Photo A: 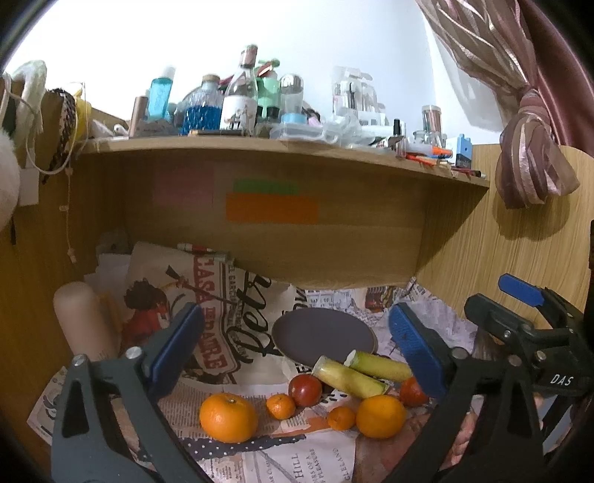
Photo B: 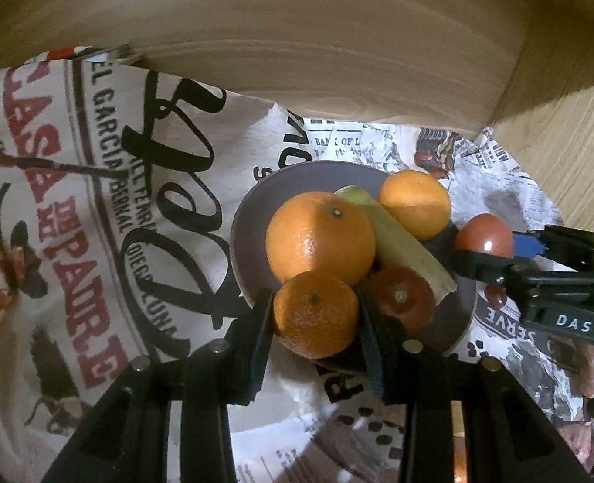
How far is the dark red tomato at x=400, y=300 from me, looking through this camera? The camera sees the dark red tomato at x=400, y=300 at a depth of 12.9 cm.
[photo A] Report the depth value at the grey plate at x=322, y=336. As far as I can tell, the grey plate at x=322, y=336 is 41.6 cm from the camera.
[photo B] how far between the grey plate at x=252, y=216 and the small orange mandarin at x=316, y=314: As the crow flies, the grey plate at x=252, y=216 to the small orange mandarin at x=316, y=314 is 11.2 cm.
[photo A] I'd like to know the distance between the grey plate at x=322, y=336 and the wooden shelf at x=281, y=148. The segment joining the grey plate at x=322, y=336 and the wooden shelf at x=281, y=148 has a length of 34.3 cm.
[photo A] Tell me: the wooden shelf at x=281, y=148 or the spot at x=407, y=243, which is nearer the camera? Comparing how far the wooden shelf at x=281, y=148 and the spot at x=407, y=243 are from the camera, the nearer is the wooden shelf at x=281, y=148.
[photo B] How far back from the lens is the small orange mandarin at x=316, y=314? The depth at the small orange mandarin at x=316, y=314 is 9.6 cm.
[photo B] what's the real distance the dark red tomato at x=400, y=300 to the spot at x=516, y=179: Going straight from the dark red tomato at x=400, y=300 to the spot at x=516, y=179 covers 35.7 cm.
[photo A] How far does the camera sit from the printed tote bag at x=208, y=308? The z-distance from the camera to the printed tote bag at x=208, y=308 is 38.0 cm.
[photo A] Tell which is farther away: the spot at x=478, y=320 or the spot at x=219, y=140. Between the spot at x=478, y=320 and the spot at x=219, y=140, the object deeper in the scene is the spot at x=219, y=140.
